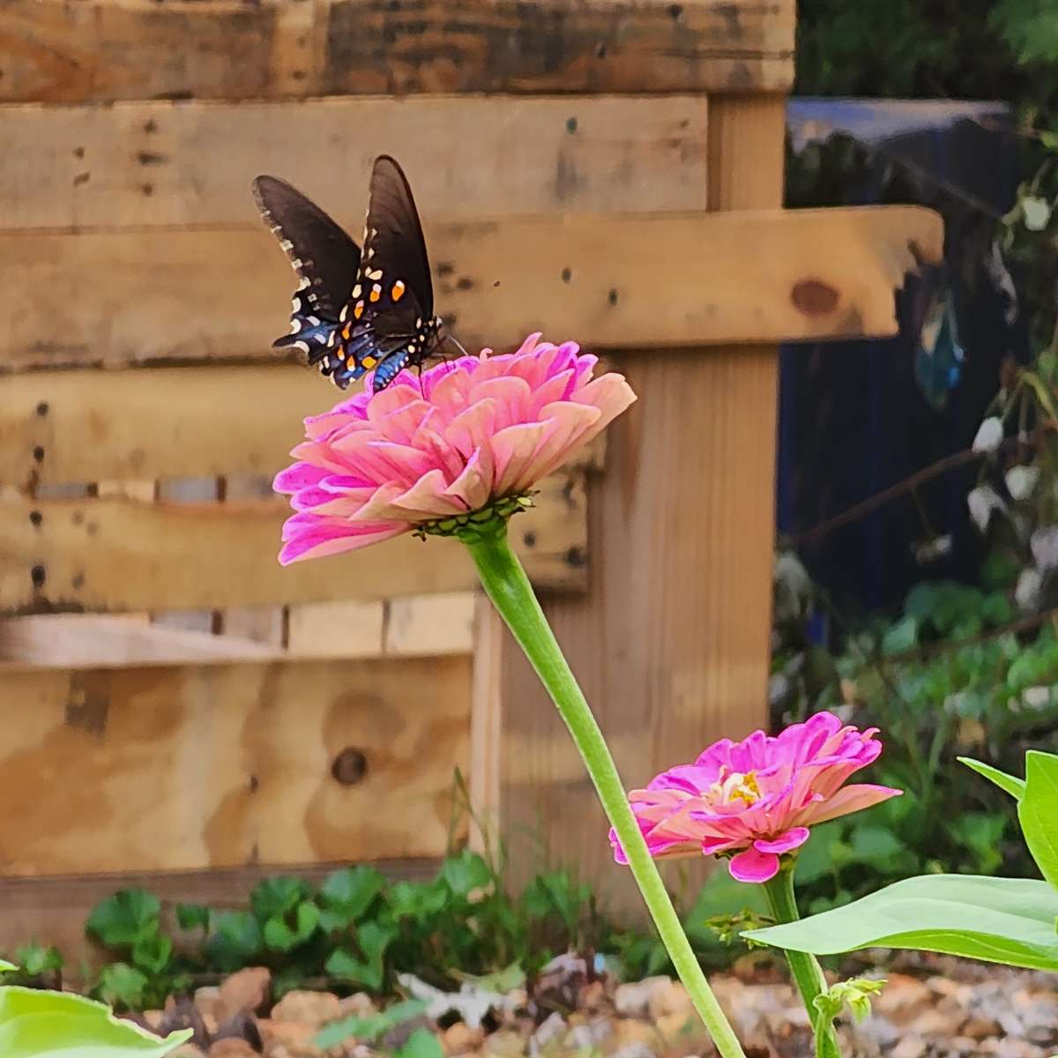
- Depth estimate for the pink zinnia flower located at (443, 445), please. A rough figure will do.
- 55 cm or so.
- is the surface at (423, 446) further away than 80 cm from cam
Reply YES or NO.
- NO
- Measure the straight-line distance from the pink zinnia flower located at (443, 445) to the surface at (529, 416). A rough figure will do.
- I'd say 2 cm.
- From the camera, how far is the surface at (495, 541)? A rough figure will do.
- About 56 cm from the camera.
